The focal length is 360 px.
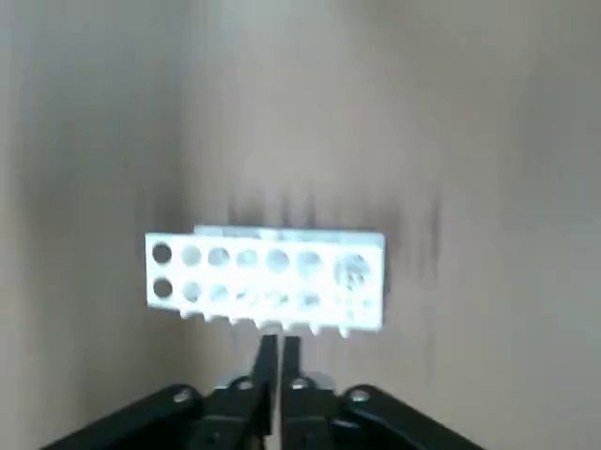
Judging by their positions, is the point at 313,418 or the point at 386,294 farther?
the point at 386,294

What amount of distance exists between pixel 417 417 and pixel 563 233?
33.2 cm

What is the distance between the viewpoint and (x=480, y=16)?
1.120 ft

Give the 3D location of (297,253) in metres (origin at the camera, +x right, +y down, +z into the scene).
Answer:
(-0.004, 0.023, 0.307)

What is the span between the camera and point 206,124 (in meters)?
0.42

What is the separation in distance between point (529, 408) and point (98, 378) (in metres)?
0.53

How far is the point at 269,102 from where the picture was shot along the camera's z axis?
15.85 inches

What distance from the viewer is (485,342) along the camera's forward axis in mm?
366

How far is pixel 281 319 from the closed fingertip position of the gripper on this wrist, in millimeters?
164

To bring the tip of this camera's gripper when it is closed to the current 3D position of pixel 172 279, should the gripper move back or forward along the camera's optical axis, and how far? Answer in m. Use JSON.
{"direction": "forward", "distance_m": 0.185}

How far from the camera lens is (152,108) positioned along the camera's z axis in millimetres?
441

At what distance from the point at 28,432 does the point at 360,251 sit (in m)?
0.59

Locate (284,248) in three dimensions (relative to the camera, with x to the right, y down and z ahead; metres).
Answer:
(-0.015, 0.019, 0.309)

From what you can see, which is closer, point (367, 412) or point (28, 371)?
point (367, 412)

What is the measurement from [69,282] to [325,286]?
0.39 meters

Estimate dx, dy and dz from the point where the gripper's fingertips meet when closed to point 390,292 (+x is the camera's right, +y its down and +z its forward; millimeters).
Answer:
(102, 15, 231)

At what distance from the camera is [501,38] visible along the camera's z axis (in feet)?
1.11

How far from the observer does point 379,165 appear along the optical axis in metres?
0.38

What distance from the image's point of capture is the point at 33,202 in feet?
1.65

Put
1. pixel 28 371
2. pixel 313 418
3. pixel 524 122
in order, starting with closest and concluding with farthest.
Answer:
pixel 313 418, pixel 524 122, pixel 28 371

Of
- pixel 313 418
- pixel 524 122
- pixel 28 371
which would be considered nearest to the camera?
pixel 313 418

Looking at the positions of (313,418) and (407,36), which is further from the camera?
(407,36)

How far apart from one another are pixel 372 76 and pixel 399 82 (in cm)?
2.9

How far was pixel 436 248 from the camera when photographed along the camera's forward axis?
0.37 meters

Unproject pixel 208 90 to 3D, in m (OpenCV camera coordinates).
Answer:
(-0.108, -0.158, 0.420)

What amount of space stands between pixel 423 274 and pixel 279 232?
0.526 ft

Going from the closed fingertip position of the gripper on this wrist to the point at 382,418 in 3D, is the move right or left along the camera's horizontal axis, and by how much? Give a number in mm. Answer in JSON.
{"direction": "right", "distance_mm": 29}
